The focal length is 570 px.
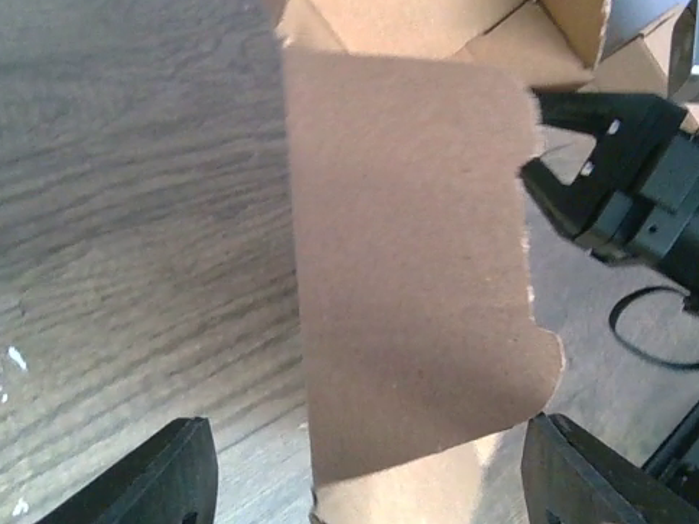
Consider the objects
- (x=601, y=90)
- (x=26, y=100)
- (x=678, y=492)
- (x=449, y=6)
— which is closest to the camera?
(x=449, y=6)

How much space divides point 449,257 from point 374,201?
0.017 m

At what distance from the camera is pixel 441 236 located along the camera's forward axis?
0.103 m

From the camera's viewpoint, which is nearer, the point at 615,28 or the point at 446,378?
the point at 446,378

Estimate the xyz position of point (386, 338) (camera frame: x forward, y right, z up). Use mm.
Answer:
(102, 7, -14)

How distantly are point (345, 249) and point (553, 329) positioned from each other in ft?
1.174

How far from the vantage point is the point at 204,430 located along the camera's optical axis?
93mm

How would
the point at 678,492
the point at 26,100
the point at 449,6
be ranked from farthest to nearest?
the point at 678,492, the point at 26,100, the point at 449,6

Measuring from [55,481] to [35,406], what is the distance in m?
0.034

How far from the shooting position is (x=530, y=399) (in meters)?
0.097

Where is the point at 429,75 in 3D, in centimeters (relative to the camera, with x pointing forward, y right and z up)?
(10.7, 1.5, 3.6)

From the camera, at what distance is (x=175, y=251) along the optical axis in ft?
1.001

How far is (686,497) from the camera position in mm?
410

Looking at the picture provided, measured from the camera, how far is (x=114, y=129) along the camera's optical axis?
0.305 m

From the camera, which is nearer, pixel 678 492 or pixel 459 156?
pixel 459 156

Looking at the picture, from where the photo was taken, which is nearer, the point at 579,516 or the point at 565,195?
the point at 579,516

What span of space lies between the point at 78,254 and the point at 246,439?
12.6 centimetres

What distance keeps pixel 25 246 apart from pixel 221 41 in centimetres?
16.9

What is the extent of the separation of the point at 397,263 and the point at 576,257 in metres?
0.395

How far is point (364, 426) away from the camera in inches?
3.99

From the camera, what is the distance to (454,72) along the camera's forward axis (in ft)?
0.351

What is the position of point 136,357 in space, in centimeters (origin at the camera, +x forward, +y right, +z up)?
(28.4, -10.5, -4.7)

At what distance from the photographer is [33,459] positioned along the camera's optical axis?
253mm
